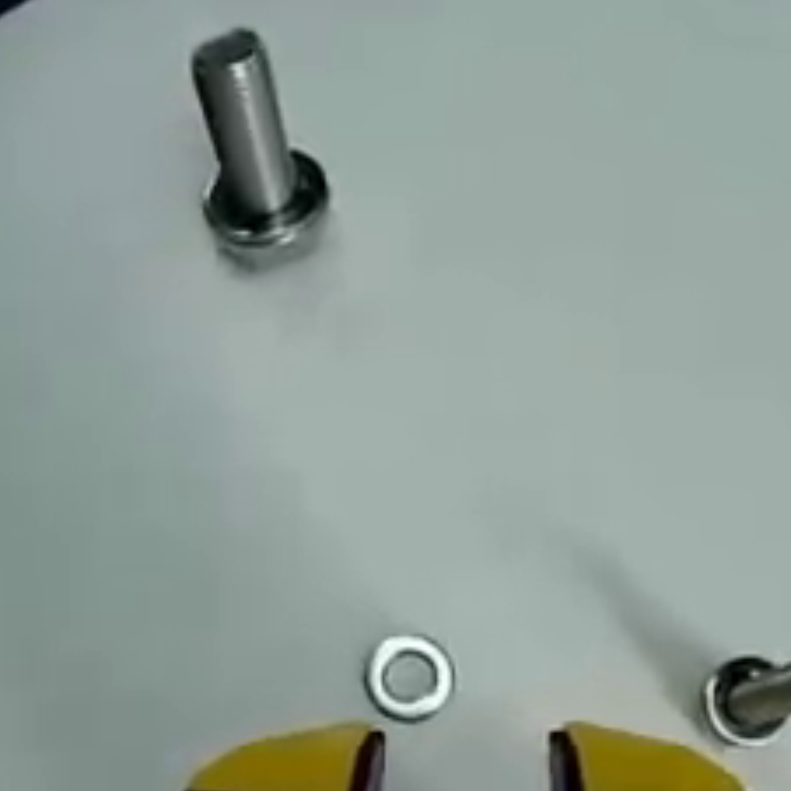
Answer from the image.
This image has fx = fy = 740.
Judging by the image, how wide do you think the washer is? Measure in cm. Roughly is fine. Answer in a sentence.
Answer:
The washer has a width of 2 centimetres.
